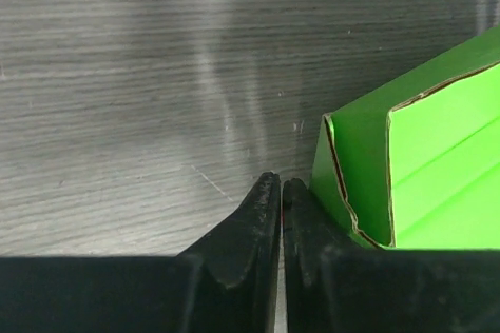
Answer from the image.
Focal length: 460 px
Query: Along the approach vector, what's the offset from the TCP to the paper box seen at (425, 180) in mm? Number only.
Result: 29
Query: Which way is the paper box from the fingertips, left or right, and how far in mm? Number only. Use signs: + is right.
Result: +63
